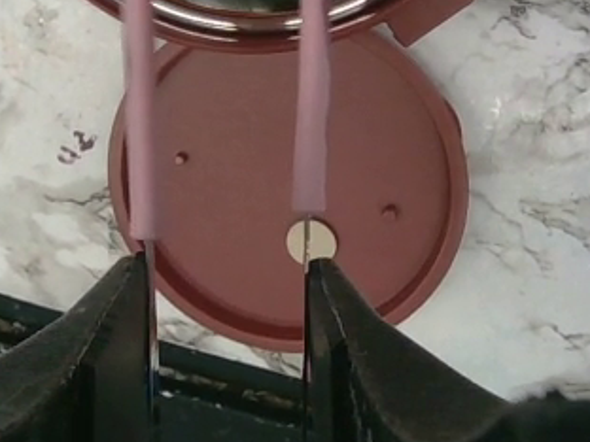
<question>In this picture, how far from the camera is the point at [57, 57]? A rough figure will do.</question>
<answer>0.30 meters</answer>
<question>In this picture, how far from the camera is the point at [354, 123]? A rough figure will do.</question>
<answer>0.29 meters</answer>
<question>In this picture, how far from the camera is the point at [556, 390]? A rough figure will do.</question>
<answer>0.34 meters</answer>
